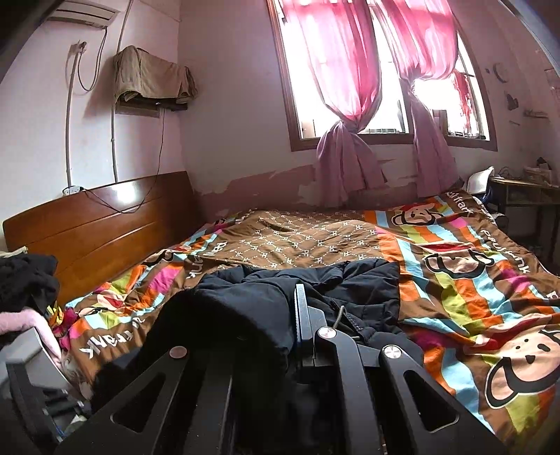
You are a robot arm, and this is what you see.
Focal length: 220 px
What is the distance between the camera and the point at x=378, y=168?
The point at x=378, y=168 sits about 127.6 cm away.
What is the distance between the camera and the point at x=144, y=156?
The point at x=144, y=156 sits about 118.7 cm away.
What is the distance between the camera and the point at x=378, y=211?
The point at x=378, y=211 sits about 121.9 cm away.
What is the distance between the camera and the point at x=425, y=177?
The point at x=425, y=177 sits about 117.7 cm away.
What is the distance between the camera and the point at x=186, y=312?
The point at x=186, y=312 sits about 8.7 cm away.
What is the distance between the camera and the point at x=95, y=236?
The point at x=95, y=236 sits about 77.0 cm away.
